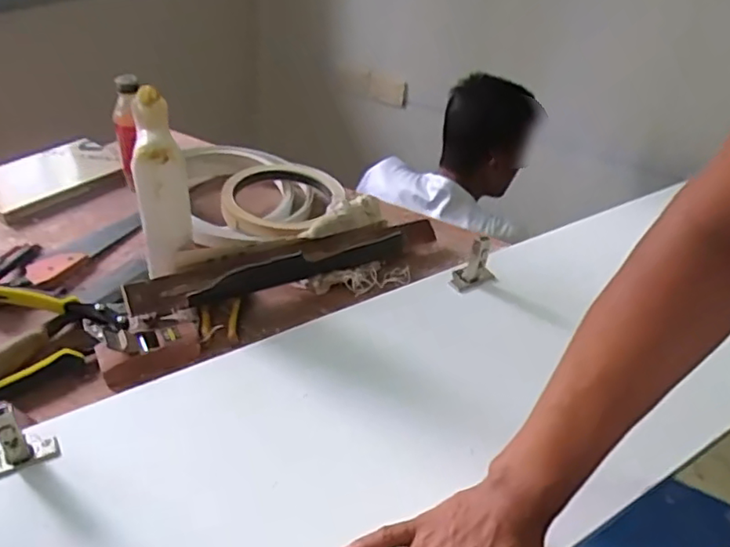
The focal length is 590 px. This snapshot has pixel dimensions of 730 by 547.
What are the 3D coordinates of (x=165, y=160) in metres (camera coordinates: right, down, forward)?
(-0.220, -0.125, 0.648)

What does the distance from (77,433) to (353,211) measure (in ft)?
1.527

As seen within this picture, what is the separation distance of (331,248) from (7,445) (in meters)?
0.444

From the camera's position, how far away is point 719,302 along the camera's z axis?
15.20 inches

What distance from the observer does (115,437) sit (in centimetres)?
55.9

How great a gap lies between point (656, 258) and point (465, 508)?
241mm

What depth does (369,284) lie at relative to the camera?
0.809 meters

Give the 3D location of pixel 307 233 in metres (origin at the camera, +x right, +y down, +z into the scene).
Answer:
(-0.079, -0.055, 0.818)

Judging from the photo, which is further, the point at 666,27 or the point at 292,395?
the point at 666,27

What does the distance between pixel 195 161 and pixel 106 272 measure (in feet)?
0.963

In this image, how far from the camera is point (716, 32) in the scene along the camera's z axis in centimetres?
142.7

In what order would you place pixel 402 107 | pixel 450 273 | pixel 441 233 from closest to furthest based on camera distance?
pixel 450 273 < pixel 441 233 < pixel 402 107

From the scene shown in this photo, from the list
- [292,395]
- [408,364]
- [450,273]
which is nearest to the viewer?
[292,395]

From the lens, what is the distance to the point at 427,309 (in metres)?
0.750

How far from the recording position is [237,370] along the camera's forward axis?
632 mm

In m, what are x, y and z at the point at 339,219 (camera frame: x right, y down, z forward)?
(-0.037, -0.076, 0.844)

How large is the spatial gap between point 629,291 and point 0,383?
23.60 inches

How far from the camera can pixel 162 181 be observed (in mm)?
655

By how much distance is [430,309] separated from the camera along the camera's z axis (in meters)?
0.752

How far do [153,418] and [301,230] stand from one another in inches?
13.62

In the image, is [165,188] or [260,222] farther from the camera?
[260,222]

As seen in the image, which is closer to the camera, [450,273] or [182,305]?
[182,305]

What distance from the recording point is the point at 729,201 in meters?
0.356
